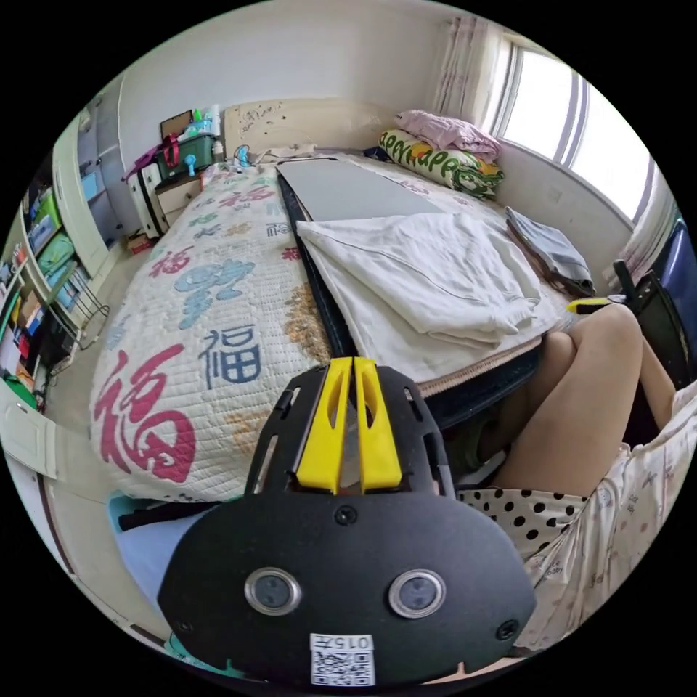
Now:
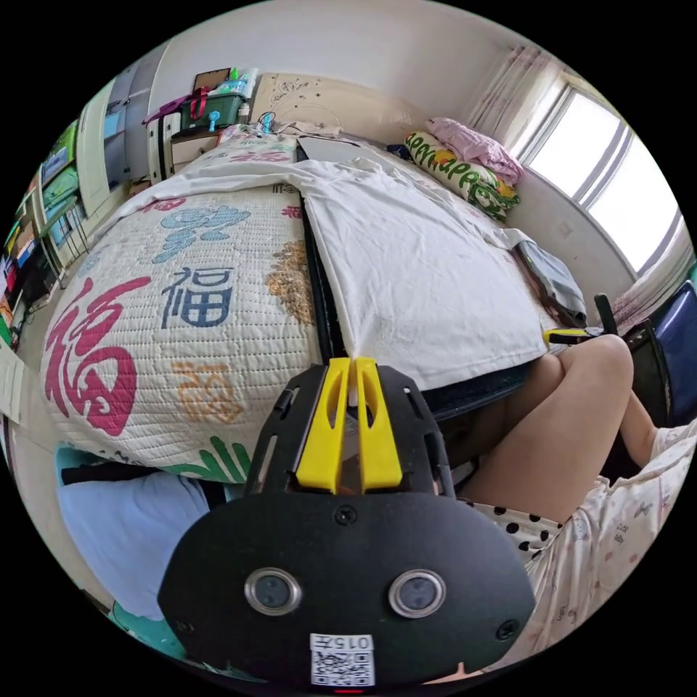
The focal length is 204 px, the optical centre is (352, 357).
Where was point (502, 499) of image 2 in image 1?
[528, 482]
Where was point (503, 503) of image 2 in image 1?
[529, 486]
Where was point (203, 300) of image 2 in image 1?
[237, 359]
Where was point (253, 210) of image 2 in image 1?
[256, 259]
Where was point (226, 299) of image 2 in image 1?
[256, 355]
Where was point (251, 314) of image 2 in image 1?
[280, 365]
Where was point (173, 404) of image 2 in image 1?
[231, 448]
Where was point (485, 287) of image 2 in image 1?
[483, 285]
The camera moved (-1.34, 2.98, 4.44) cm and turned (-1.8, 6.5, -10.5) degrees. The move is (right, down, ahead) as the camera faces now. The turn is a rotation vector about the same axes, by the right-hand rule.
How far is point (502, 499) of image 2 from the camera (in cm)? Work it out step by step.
Same point in image 1: (528, 482)
Lens distortion: too large to triangulate
Estimated depth ≈ 21.8 cm
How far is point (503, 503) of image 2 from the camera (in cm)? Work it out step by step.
Same point in image 1: (529, 486)
Lens distortion: too large to triangulate
Estimated depth ≈ 21.0 cm
